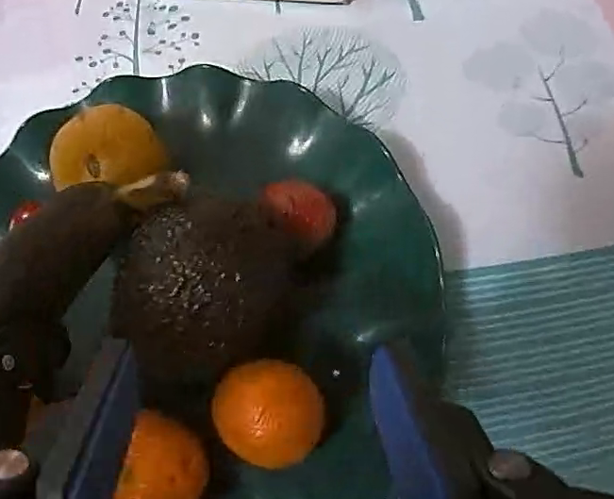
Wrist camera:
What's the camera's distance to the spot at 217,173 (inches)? 10.0 in
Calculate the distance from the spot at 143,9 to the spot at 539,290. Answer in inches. 10.7 in
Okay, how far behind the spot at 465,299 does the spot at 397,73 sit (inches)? 2.0 in
